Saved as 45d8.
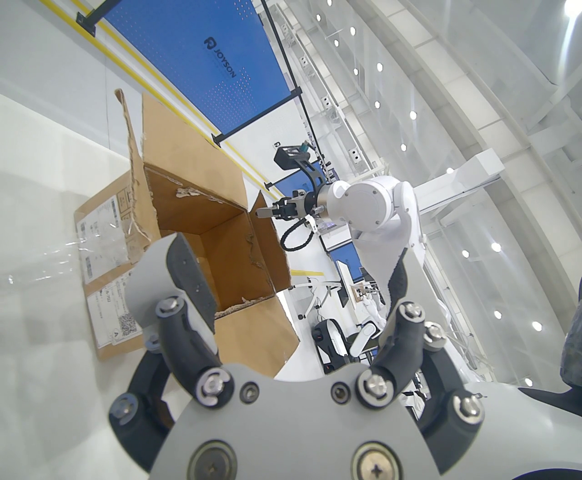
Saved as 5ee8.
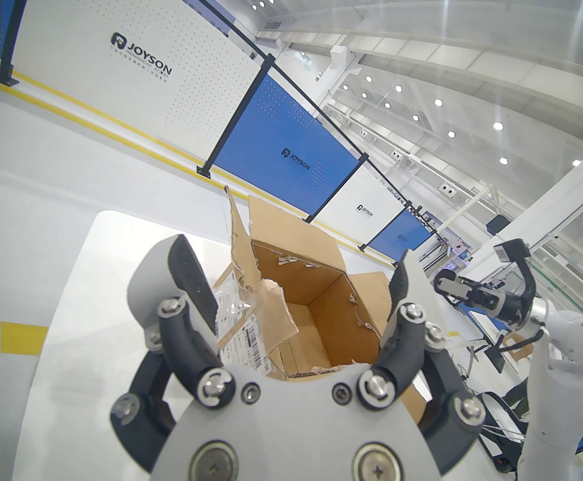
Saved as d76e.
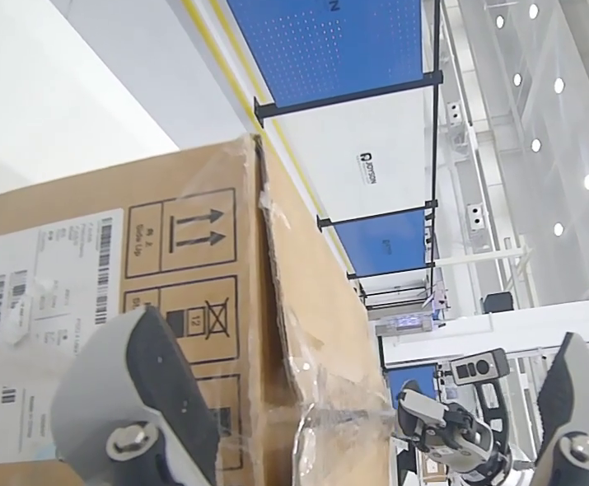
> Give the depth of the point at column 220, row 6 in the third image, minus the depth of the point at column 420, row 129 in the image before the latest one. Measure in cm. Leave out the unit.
-543
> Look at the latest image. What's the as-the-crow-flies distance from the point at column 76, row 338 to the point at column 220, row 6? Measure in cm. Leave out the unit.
229
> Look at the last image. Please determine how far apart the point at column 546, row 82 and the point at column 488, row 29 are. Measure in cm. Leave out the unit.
164
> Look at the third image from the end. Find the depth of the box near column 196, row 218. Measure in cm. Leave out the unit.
48
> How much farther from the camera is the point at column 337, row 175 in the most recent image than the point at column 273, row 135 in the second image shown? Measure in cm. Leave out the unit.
110
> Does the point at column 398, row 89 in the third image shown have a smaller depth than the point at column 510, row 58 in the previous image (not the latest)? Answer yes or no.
Yes
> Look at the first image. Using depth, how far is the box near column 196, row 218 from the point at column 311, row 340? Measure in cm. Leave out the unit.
274
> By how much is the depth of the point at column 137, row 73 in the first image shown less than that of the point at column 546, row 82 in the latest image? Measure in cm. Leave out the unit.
527
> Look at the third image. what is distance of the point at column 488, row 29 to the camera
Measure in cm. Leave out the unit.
766
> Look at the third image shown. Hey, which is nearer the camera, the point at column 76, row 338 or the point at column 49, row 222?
point at column 76, row 338
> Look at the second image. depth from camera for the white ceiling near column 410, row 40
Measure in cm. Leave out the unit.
626
